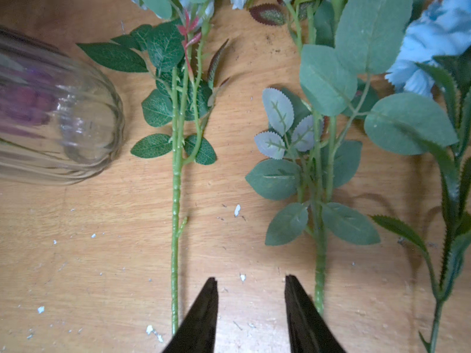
Is the flower @ (x=454, y=22) leftward or rightward of the gripper?
Right.
How should the TCP move vertically in its camera image, up or down, to point straight at the flower @ (x=454, y=22)?
Up.
Please estimate how far the flower @ (x=454, y=22) lies ahead of the gripper tips along its pointing axis.
5.1 cm.
